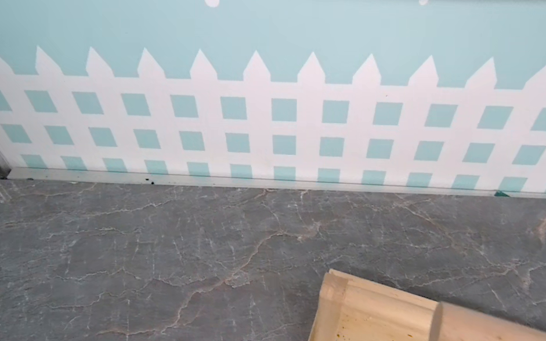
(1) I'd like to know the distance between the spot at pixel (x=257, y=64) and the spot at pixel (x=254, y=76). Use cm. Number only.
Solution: 1.4
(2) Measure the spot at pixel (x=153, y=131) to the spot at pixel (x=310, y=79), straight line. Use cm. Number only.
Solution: 21.2
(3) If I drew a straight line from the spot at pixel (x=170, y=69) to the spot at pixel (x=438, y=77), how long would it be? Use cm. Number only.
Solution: 29.0
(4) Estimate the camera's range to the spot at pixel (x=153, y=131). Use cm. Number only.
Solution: 50.6
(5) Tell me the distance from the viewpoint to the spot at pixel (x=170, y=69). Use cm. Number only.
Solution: 44.4
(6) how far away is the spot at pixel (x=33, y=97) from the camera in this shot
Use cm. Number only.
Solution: 48.4
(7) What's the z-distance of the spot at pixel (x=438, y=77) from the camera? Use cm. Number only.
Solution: 42.4
